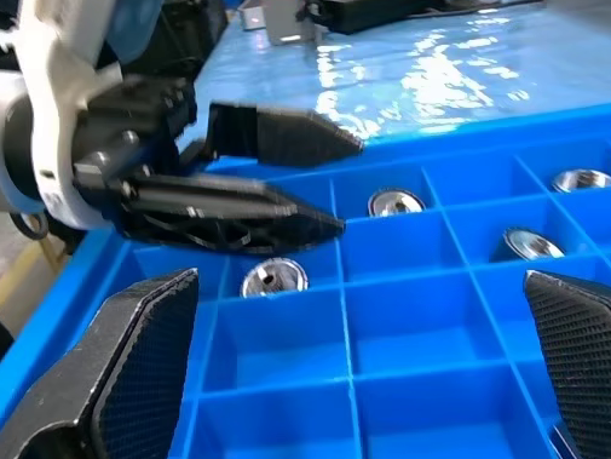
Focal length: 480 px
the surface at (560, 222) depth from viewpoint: 22.4 cm
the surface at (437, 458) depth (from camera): 16.2 cm
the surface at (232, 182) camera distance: 16.2 cm
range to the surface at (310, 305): 20.4 cm
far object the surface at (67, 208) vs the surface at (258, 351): the surface at (258, 351)
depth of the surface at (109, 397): 6.1 cm
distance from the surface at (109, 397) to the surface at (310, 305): 14.6 cm
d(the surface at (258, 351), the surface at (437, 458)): 8.9 cm
